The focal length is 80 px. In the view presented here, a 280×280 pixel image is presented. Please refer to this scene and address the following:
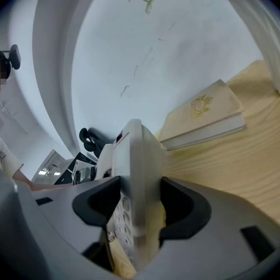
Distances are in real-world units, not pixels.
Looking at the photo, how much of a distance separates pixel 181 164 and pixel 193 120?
11.1cm

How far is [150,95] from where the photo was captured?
11.91 inches

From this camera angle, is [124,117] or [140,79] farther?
[124,117]

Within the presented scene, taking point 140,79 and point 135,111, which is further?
point 135,111

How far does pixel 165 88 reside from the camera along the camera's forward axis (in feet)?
0.860

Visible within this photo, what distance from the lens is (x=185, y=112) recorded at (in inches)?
8.20

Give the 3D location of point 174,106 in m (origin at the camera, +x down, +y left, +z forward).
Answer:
(-0.133, -0.137, 0.298)

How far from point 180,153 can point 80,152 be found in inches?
67.73

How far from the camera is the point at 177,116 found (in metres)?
0.244

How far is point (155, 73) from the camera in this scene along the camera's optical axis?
236 mm

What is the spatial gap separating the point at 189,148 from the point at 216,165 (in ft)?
0.269

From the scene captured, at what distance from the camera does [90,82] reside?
0.334 metres

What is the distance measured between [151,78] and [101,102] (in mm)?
305

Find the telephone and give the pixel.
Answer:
(134, 186)

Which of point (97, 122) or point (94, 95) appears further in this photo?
point (97, 122)

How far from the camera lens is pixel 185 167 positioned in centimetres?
17.5

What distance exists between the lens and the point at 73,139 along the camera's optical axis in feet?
4.035

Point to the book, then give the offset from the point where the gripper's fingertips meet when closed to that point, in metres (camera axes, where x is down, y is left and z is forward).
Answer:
(202,117), offset (-0.097, -0.136, 0.037)

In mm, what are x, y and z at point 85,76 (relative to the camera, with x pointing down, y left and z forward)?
(-320, 277, 311)
